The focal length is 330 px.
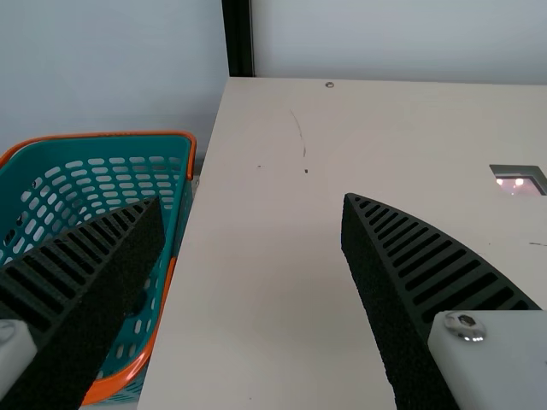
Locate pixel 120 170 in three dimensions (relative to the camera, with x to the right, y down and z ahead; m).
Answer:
(-0.260, -0.050, 0.566)

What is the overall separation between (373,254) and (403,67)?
1.815 ft

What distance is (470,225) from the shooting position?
0.350 meters

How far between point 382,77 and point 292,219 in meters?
0.361

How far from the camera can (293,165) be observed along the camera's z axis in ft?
1.329

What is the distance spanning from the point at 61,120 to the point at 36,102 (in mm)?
50

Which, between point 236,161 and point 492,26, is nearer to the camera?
point 236,161

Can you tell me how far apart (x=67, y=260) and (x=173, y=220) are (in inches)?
11.46

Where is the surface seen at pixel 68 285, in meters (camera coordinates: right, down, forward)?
(-0.052, 0.022, 0.084)

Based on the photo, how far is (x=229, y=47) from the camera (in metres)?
0.508

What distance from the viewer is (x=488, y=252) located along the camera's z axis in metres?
0.329

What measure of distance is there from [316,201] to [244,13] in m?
0.304

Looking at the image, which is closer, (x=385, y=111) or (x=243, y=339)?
(x=243, y=339)

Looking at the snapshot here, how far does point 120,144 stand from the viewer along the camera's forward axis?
20.95 inches

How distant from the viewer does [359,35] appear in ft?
1.740

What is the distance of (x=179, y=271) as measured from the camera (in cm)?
31.4

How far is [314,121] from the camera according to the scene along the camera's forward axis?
460 millimetres

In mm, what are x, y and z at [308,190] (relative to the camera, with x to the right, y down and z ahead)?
(39, -10, 379)

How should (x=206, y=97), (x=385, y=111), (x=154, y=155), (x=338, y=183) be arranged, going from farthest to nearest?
(x=206, y=97)
(x=154, y=155)
(x=385, y=111)
(x=338, y=183)

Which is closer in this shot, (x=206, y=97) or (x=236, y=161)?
(x=236, y=161)

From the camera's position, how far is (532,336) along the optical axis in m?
0.064

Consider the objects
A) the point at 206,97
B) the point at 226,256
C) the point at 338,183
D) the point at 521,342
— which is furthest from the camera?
the point at 206,97

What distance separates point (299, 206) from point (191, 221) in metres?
0.116
